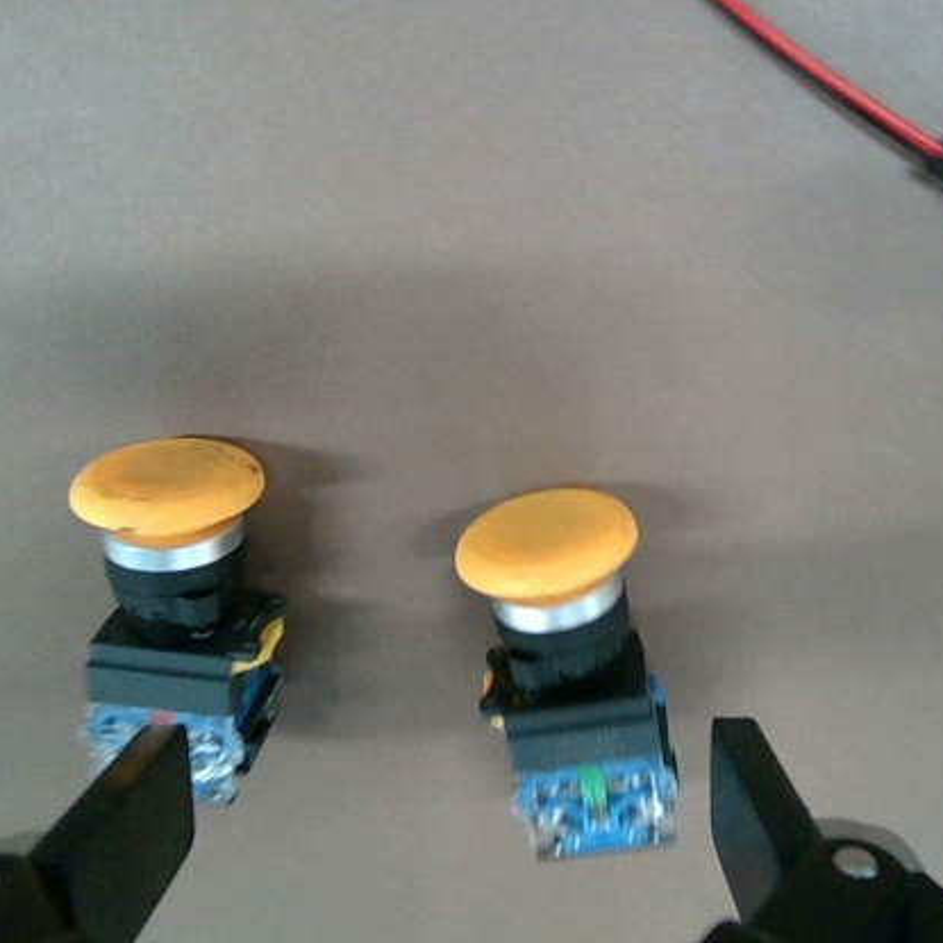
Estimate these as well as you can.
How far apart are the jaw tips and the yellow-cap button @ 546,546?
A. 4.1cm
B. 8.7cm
A.
